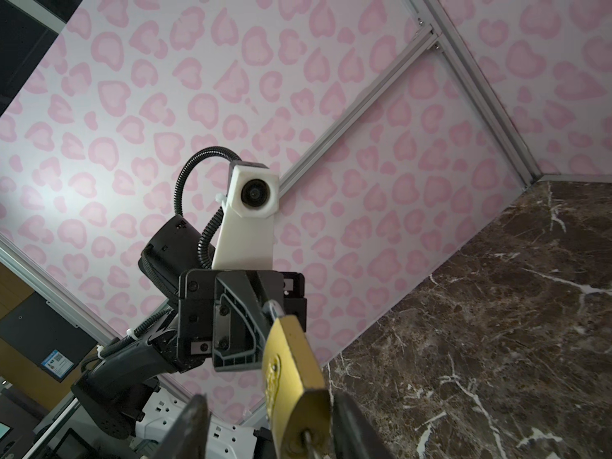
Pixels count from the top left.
Say the move that gets the fingers lined up with the brass padlock. Answer in a sentence.
Answer: Shift it 1.1 centimeters right and 0.6 centimeters up.
